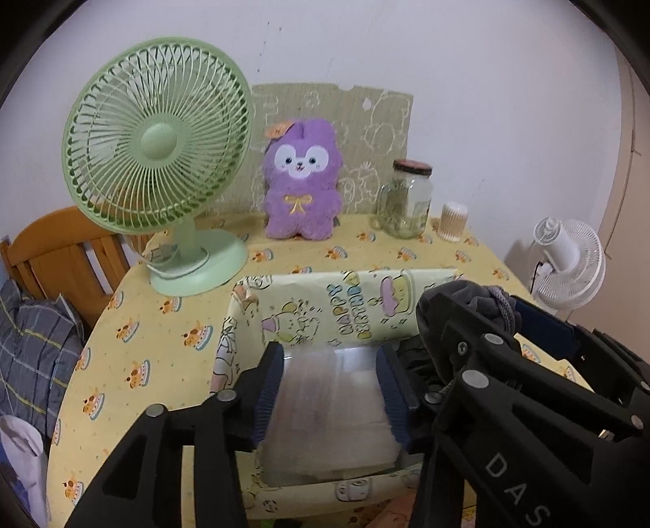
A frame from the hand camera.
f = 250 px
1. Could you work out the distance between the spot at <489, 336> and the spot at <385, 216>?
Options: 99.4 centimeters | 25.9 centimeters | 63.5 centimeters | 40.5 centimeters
40.5 centimeters
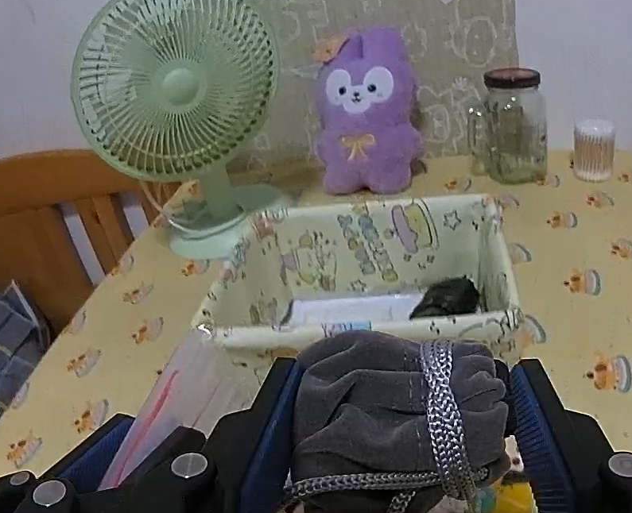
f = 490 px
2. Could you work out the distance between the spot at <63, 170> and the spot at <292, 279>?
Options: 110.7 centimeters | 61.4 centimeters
61.4 centimeters
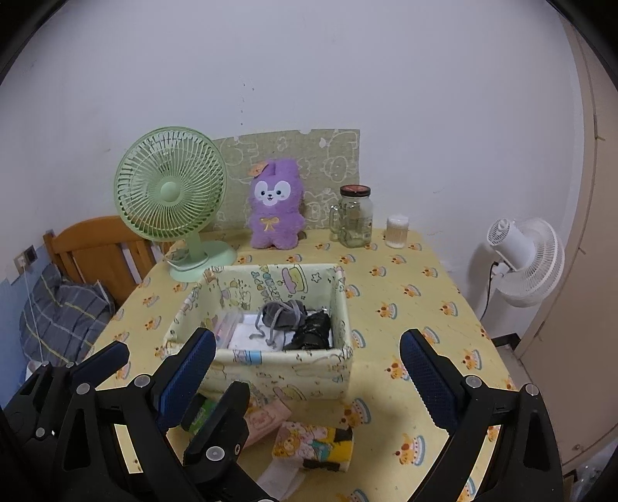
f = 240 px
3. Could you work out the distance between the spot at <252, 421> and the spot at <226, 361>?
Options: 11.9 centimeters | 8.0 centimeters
8.0 centimeters
